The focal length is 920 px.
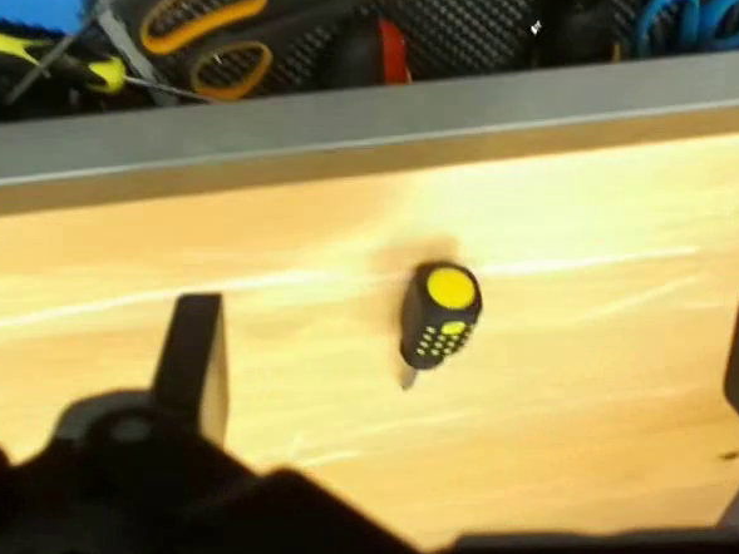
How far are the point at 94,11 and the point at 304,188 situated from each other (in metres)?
0.131

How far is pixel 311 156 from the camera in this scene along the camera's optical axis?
0.384 m

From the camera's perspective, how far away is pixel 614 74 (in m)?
0.418

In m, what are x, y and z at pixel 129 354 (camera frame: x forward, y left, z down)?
(0.423, 0.111, 0.036)

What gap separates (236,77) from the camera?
45.0 centimetres

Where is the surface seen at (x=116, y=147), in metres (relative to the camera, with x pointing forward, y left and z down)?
(0.385, 0.106, -0.054)

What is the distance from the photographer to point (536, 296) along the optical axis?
1.454ft

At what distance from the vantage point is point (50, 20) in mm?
407

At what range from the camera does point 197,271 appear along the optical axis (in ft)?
1.290

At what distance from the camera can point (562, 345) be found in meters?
0.476

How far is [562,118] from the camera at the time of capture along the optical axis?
15.61 inches

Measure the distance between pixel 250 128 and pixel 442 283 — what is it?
0.107m

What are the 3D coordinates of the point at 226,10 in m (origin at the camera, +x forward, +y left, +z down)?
(0.417, 0.065, -0.120)

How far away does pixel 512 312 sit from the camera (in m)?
0.450

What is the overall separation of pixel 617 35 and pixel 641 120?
0.252ft
